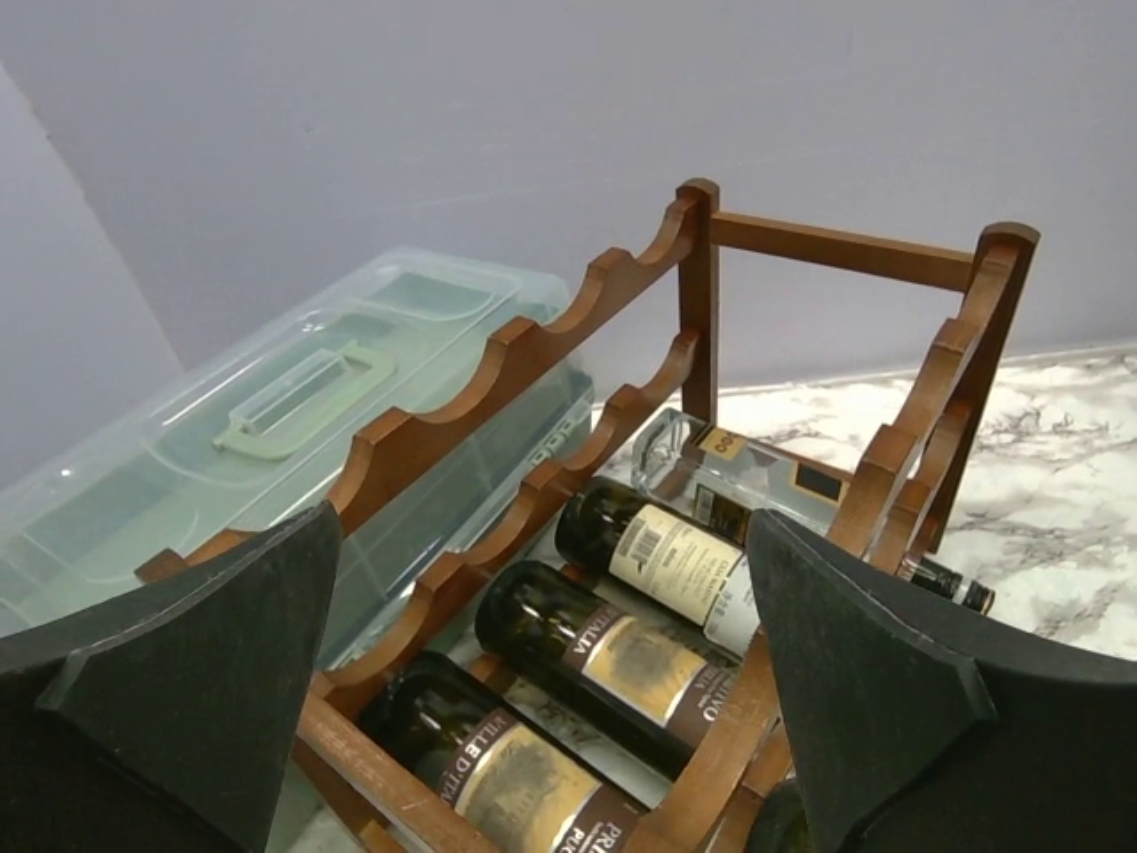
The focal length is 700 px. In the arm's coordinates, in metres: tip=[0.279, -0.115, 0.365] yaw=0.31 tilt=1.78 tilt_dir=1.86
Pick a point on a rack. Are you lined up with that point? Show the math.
Rack: at (894, 489)
Where the gripper would land if lowered vertically: (594, 815)
Offset right in the image ≈ 0.129 m
Offset up in the image ≈ 0.104 m
Image right, in the arm's axes = (cos(yaw), sin(yaw)) = (cos(0.31), sin(0.31)) = (0.952, 0.305)
Image up, in the arm's axes = (-sin(yaw), cos(yaw)) = (-0.305, 0.952)
Move = offset right × image right + offset up × image up = 0.129 × (0.952, 0.305) + 0.104 × (-0.305, 0.952) = (0.091, 0.138) m
Target = tip + move = (0.279, -0.115) + (0.091, 0.138) = (0.370, 0.023) m
Length of the move = √(0.091² + 0.138²) = 0.165 m
Lined up (within 0.02 m)? 0.165 ≥ 0.02, so no
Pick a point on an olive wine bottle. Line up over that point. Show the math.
Olive wine bottle: at (613, 532)
Where the gripper would land if lowered vertically: (594, 815)
Offset right in the image ≈ 0.010 m
Offset up in the image ≈ 0.249 m
Image right, in the arm's axes = (cos(yaw), sin(yaw)) = (cos(0.31), sin(0.31)) = (0.952, 0.305)
Image up, in the arm's axes = (-sin(yaw), cos(yaw)) = (-0.305, 0.952)
Move = offset right × image right + offset up × image up = 0.010 × (0.952, 0.305) + 0.249 × (-0.305, 0.952) = (-0.066, 0.240) m
Target = tip + move = (0.279, -0.115) + (-0.066, 0.240) = (0.213, 0.125) m
Length of the move = √((-0.066)² + 0.240²) = 0.249 m
Already lined up (within 0.02 m)? 0.249 ≥ 0.02, so no
